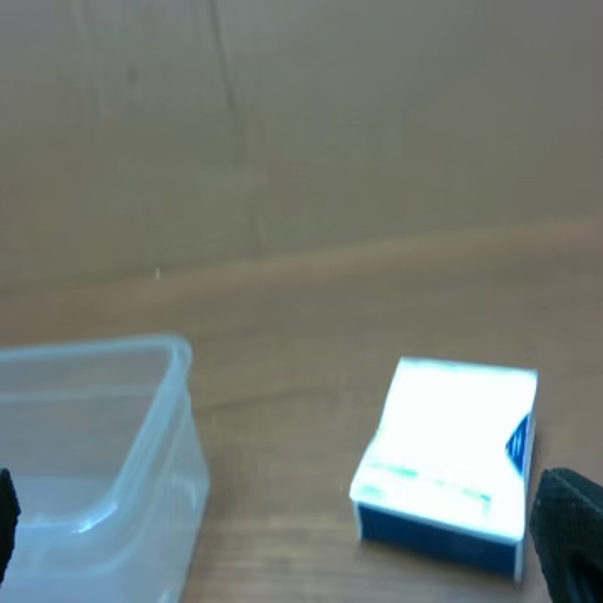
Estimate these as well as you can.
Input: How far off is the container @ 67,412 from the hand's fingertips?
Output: 29.2 centimeters
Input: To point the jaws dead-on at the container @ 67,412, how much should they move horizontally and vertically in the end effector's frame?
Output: left by 13.1 centimeters, down by 14.3 centimeters
